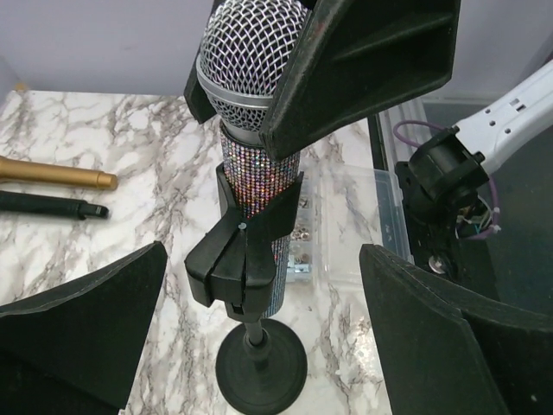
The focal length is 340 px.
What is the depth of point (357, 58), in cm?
12.0
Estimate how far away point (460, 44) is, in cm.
60.8
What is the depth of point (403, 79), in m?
0.14
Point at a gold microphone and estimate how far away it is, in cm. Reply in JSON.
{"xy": [14, 170], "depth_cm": 52.9}
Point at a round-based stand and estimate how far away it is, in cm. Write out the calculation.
Position in the image: (262, 376)
Edge pixels: (216, 367), (307, 367)
Span in pixels = 307 - 216 = 91 px
Actual span ≈ 10.8 cm
Distance from the camera = focal length · actual span / span in pixels = 340 · 10.8 / 91 = 40.4 cm
